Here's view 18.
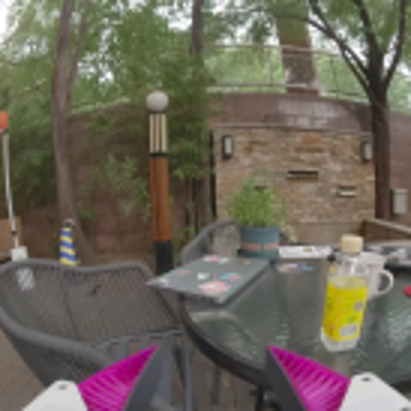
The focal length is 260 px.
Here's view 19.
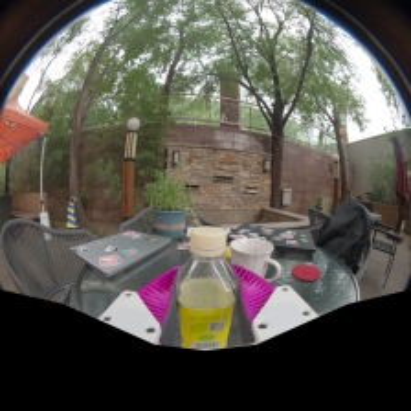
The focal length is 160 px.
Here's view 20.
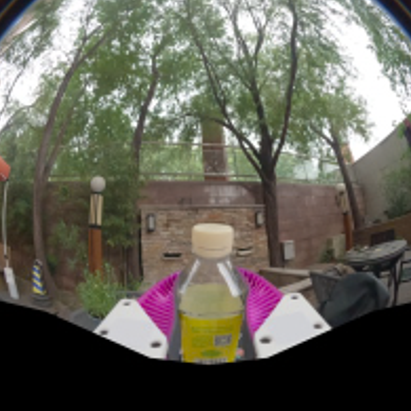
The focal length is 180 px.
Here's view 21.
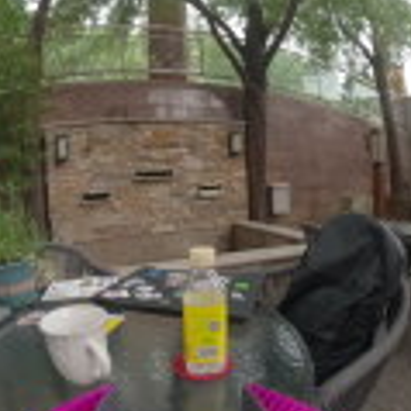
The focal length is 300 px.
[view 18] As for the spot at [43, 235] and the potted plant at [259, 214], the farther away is the spot at [43, 235].
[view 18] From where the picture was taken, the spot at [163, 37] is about 9.8 feet away.
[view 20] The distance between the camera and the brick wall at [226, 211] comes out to 12.2 feet.
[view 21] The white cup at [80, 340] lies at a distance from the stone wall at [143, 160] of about 11.4 feet.
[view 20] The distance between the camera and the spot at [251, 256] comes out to 11.8 feet.
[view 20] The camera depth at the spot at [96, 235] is 7.5 feet.
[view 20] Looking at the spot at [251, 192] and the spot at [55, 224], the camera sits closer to the spot at [55, 224].
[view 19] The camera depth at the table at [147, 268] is 1.3 feet.
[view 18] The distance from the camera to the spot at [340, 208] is 11.9 feet.
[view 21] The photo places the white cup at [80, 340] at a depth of 0.9 feet.
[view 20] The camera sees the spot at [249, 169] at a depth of 13.0 feet.
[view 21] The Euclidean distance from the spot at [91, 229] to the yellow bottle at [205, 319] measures 11.2 feet.
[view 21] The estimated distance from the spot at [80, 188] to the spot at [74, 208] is 0.9 feet.
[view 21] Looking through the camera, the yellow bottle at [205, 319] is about 1.0 feet away.
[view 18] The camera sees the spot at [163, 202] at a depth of 9.4 feet.
